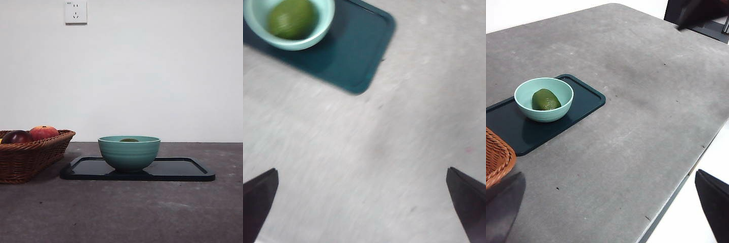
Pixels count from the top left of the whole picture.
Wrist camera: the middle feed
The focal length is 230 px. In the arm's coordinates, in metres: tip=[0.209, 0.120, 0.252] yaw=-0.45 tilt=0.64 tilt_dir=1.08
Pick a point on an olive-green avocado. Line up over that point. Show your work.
Olive-green avocado: at (292, 17)
Going straight down, the gripper lands at: (355, 181)
Gap right in the picture ≈ -0.098 m
Gap up in the picture ≈ 0.226 m
Picture right, in the arm's axes = (cos(yaw), sin(yaw)) = (cos(-0.45), sin(-0.45)) = (0.900, -0.435)
Picture up, in the arm's axes = (-sin(yaw), cos(yaw)) = (0.435, 0.900)
Move = gap right × picture right + gap up × picture up = -0.098 × (0.900, -0.435) + 0.226 × (0.435, 0.900) = (0.010, 0.246) m
New position = tip + move = (0.209, 0.120) + (0.010, 0.246) = (0.219, 0.366) m
Distance to move = √(0.010² + 0.246²) = 0.246 m
Lined up already (within 0.02 m)? 0.246 ≥ 0.02, so no
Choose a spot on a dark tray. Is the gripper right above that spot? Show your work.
Dark tray: at (355, 49)
Going straight down, the gripper lands at: (355, 181)
Gap right in the picture ≈ -0.005 m
Gap up in the picture ≈ 0.217 m
Picture right, in the arm's axes = (cos(yaw), sin(yaw)) = (cos(-0.45), sin(-0.45)) = (0.900, -0.435)
Picture up, in the arm's axes = (-sin(yaw), cos(yaw)) = (0.435, 0.900)
Move = gap right × picture right + gap up × picture up = -0.005 × (0.900, -0.435) + 0.217 × (0.435, 0.900) = (0.090, 0.197) m
New position = tip + move = (0.209, 0.120) + (0.090, 0.197) = (0.299, 0.317) m
Distance to move = √(0.090² + 0.197²) = 0.217 m
Lined up (within 0.02 m)? 0.217 ≥ 0.02, so no
